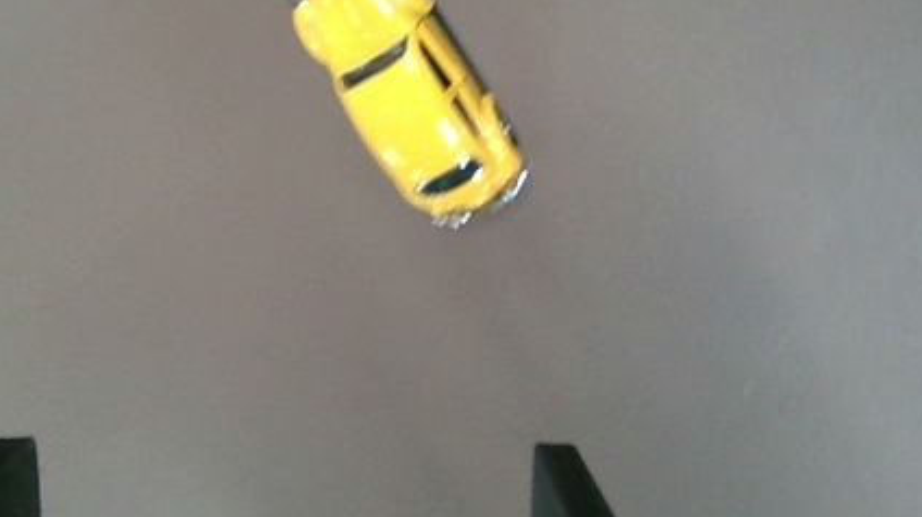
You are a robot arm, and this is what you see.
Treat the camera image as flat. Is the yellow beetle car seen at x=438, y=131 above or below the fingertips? The yellow beetle car seen at x=438, y=131 appears above the fingertips in the camera image.
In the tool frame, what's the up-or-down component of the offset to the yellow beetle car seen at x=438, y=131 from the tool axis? Shift 5.3 centimeters up to line up.
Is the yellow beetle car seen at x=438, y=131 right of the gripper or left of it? Right, I think.
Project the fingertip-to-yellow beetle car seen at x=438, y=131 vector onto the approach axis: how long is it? 13.7 centimeters along the approach axis.
